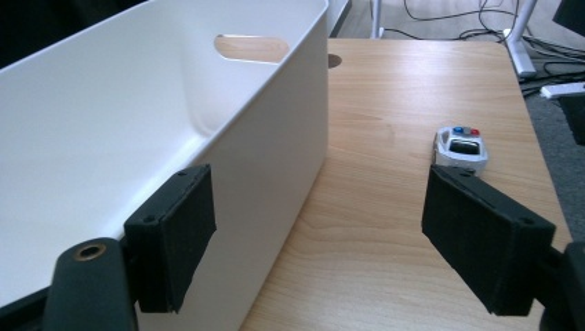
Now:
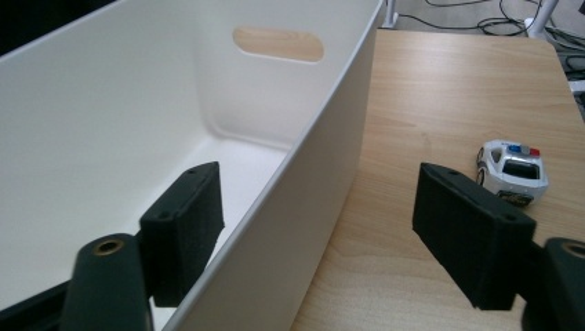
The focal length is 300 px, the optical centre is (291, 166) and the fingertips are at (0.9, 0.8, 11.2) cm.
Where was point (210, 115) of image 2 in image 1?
[196, 116]
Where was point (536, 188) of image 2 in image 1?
[476, 162]
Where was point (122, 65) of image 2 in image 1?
[115, 69]
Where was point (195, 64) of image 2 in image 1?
[181, 69]
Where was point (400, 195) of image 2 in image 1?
[366, 176]
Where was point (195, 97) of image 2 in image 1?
[182, 99]
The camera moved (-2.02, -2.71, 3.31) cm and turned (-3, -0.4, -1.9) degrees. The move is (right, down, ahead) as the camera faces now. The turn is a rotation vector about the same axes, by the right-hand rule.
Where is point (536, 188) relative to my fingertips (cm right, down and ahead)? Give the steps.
Same point in image 1: (476, 162)
Lens distortion: small
Without the rotation = (476, 162) rotated by (3, 0.4, 1.9) degrees = (479, 152)
Shift in x = 479 - 536 = -57 px
Pixels from centre = 479 - 291 = 188 px
Depth = (focal length × move right - pixels from centre × move ahead) / shift = (300 × (-2.02) - 188 × 3.31) / (-57) = (-606 - 622.28) / (-57) = -1228.28 / (-57) = 21.5 cm
Right of the camera ≈ 17.7 cm
Down from the camera ≈ 1.6 cm
From the fingertips = (right, down, depth) - fingertips = (17.7, 1.6, 21.5) - (0.9, 0.8, 11.2) = (16.8, 0.8, 10.3) cm
Between the fingers? no
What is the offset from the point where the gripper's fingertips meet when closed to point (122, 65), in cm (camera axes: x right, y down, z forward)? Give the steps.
Same point in image 1: (115, 69)
Lens distortion: small
Without the rotation = (115, 69) rotated by (3, 0.4, 1.9) degrees = (118, 46)
Shift in y = 46 - 65 = -19 px
Pixels from centre = 46 - 166 = -120 px
Depth = (focal length × move down - pixels from centre × move ahead) / shift = (300 × (-2.71) - (-120) × 3.31) / (-19) = (-813 - (-397.2)) / (-19) = -415.8 / (-19) = 21.9 cm
Right of the camera ≈ -12.5 cm
Down from the camera ≈ -7.4 cm
From the fingertips = (right, down, depth) - fingertips = (-12.5, -7.4, 21.9) - (0.9, 0.8, 11.2) = (-13.4, -8.2, 10.7) cm
Between the fingers? no
